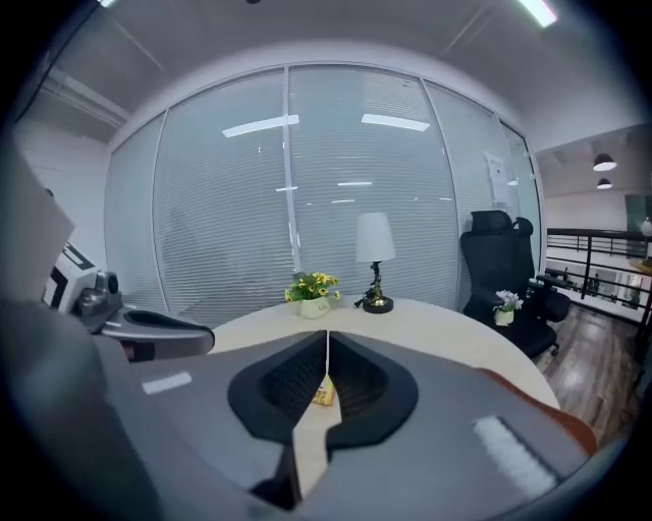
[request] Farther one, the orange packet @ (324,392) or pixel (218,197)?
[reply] pixel (218,197)
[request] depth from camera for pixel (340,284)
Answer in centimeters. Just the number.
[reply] 85.9
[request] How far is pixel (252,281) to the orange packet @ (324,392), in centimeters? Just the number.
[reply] 76.3
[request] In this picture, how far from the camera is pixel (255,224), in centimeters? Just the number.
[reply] 80.3
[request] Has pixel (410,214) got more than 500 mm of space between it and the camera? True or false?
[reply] true
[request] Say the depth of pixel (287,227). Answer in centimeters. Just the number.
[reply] 81.8
